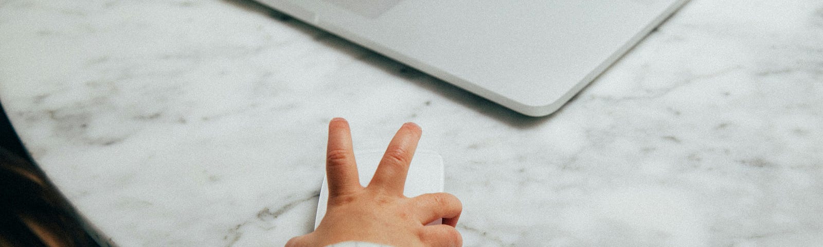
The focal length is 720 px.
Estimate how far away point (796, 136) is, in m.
0.36
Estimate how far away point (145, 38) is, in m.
0.47
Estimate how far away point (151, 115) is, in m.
0.40
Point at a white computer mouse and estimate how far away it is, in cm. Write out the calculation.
Position in the image: (415, 178)
Edge pixels: (321, 189), (443, 168)
Apparent size = √((443 - 321)² + (189 - 168)²) = 124 px
Physical size ≈ 5.8 cm
Depth = focal length × physical size / apparent size = 720 × 5.8 / 124 = 33.7 cm
